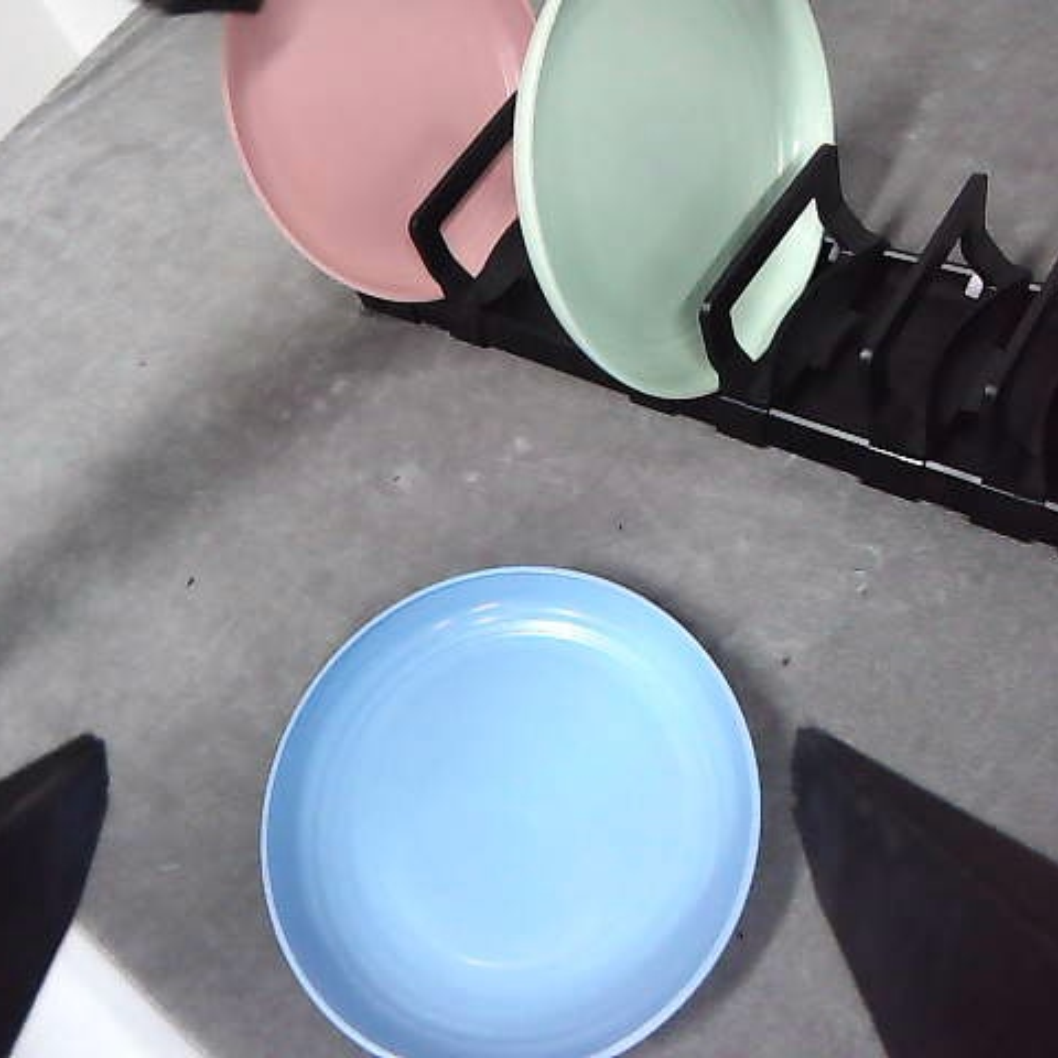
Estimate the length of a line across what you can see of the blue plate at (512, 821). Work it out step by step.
Real size ≈ 19.5 cm
Opposite edges: (265, 813), (759, 813)
Size in the image = 759 − 265 = 494 px
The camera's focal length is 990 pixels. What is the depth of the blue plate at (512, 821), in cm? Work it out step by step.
Depth = focal length × real size / size in the image = 990 × 19.5 / 494 = 39.1 cm
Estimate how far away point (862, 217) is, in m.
0.509
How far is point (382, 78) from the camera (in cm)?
53.4
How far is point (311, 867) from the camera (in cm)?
40.3
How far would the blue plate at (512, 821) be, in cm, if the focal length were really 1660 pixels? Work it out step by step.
Depth = focal length × real size / size in the image = 1660 × 19.5 / 494 = 65.5 cm
